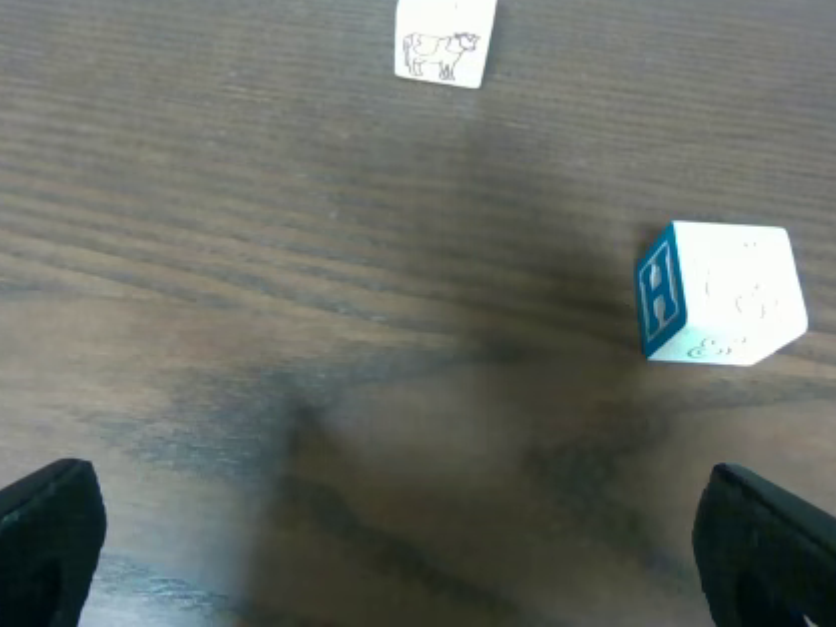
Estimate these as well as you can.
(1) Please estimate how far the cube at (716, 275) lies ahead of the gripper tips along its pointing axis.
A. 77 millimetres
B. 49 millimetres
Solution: A
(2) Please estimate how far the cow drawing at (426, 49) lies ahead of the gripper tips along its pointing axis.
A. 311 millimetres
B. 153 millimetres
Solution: B
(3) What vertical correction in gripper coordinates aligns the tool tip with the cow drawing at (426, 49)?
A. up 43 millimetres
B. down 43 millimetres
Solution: A
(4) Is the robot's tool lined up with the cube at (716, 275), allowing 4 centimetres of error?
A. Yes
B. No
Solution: B
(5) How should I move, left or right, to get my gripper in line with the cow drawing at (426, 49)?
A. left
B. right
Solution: B
